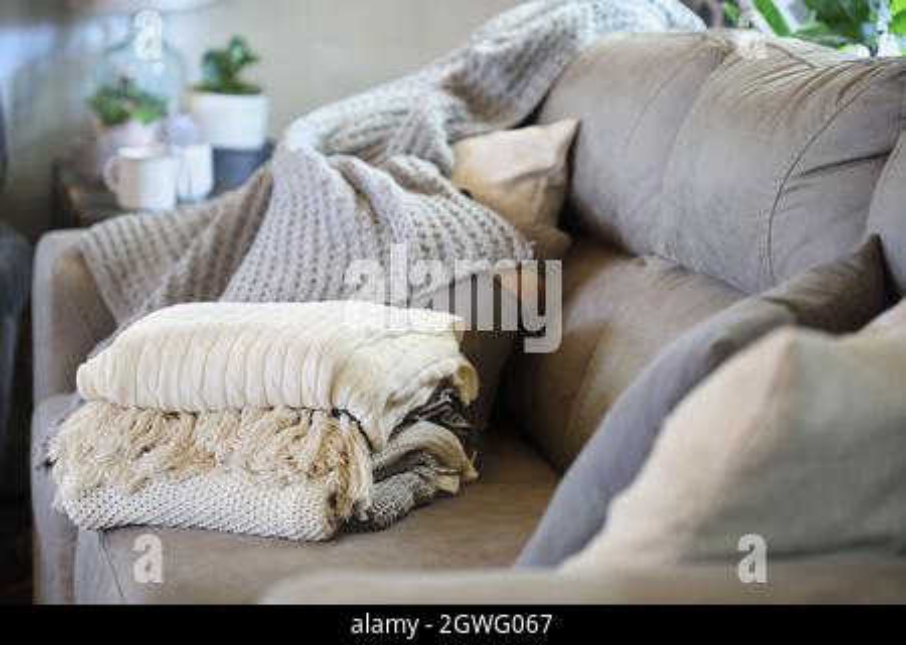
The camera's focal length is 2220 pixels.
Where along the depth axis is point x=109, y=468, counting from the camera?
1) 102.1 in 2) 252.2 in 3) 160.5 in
1
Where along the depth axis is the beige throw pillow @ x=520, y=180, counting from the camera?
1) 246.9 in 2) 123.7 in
2
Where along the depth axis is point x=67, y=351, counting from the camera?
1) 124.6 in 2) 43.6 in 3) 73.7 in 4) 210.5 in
1
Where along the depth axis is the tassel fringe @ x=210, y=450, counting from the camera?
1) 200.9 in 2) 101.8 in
2
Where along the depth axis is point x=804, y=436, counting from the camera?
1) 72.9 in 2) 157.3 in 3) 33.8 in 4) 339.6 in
1
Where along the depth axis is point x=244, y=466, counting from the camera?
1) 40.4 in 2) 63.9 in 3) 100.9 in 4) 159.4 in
3
